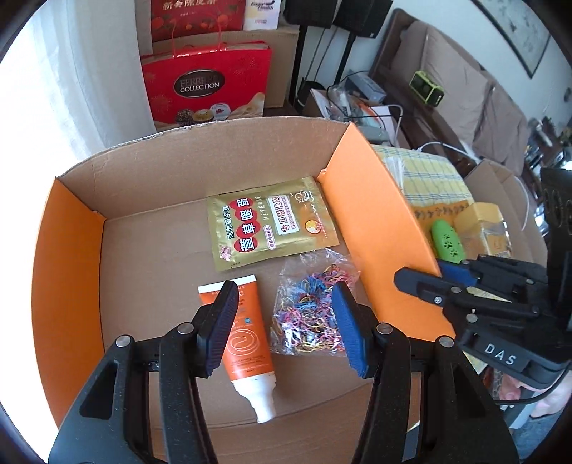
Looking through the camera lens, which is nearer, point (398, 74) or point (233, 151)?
point (233, 151)

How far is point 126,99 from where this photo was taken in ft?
0.817

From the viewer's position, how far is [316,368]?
16.8 centimetres

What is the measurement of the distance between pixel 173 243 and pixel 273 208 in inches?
4.26

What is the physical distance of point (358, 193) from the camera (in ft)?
0.647

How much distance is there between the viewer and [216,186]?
21.6 cm

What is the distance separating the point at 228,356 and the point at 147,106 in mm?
417

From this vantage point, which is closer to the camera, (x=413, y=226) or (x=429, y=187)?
(x=413, y=226)

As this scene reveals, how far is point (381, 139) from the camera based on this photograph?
56.1 cm

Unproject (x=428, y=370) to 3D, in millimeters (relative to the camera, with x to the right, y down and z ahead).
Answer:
(53, 52, 55)

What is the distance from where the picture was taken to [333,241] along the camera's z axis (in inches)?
8.56

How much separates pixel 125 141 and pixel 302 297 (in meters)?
0.398

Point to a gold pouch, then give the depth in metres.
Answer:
(272,223), 0.217 metres

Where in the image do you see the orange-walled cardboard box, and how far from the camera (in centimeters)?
(375, 228), 18.1 centimeters

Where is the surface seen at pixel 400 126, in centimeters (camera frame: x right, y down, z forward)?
(43.5, -38.7, 68.1)

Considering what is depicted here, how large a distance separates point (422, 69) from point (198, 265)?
104.7 cm

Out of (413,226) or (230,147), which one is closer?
(413,226)

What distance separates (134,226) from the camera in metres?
0.201

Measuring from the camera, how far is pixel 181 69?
1.114 feet

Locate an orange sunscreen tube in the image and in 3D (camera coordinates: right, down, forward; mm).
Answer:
[247, 343], at (-28, 86, 149)
